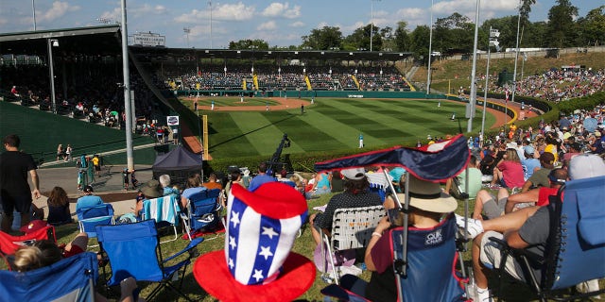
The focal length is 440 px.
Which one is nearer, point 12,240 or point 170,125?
point 12,240

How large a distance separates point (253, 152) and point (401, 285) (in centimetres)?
2428

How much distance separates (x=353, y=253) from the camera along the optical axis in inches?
224

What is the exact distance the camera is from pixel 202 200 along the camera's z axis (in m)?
8.34

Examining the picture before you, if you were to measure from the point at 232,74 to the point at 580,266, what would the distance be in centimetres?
7105

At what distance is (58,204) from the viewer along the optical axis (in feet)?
31.7

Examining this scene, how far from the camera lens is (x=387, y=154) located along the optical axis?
3232 millimetres

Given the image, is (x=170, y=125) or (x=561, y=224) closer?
(x=561, y=224)

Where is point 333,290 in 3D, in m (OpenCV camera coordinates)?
(0.27, 1.20, 3.78)

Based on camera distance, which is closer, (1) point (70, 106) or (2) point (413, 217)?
(2) point (413, 217)

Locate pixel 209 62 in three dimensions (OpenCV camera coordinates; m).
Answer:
(-15.92, -15.11, 74.88)

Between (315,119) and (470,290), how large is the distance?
122ft

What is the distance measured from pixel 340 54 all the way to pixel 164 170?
59.8 meters

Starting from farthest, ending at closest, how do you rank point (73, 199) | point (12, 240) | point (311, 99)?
1. point (311, 99)
2. point (73, 199)
3. point (12, 240)

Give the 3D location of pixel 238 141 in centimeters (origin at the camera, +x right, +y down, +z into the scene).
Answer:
(-447, -70, 3069)

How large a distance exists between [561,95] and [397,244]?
54.3m

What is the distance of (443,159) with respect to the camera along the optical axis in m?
3.29

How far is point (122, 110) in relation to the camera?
2995cm

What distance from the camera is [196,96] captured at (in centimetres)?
6091

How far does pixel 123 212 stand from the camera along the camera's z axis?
12414 millimetres

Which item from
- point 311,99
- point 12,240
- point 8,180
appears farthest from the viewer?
point 311,99

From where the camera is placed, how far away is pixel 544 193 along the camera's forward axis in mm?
4738

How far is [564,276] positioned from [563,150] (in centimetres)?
1271
